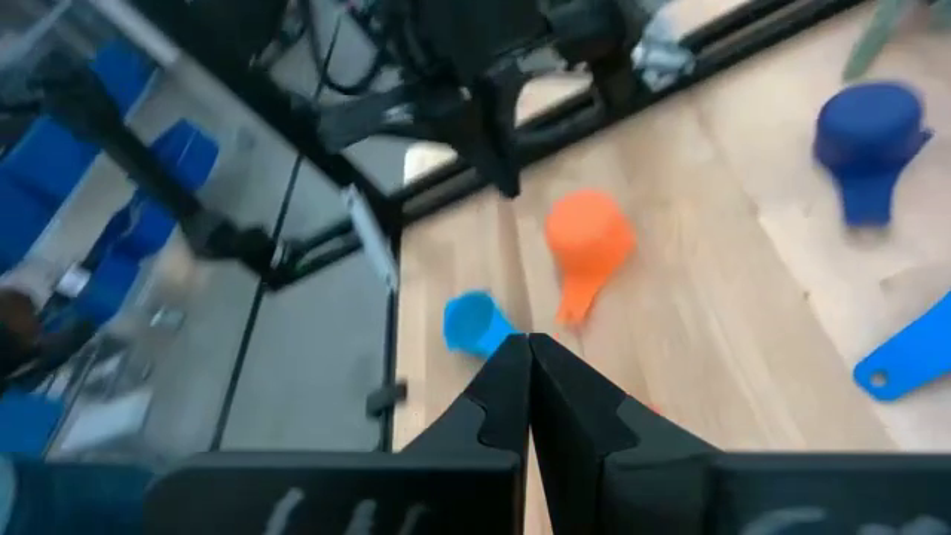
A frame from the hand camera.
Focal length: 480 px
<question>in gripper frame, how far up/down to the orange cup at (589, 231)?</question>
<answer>7.3 centimetres down.</answer>
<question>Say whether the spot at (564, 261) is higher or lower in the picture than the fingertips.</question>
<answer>Higher.</answer>
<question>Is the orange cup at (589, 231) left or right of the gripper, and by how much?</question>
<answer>9.7 centimetres right.</answer>
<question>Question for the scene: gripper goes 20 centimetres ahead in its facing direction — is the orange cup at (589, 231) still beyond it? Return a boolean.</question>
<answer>True</answer>
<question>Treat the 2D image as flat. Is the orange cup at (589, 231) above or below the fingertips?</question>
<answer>Above.</answer>
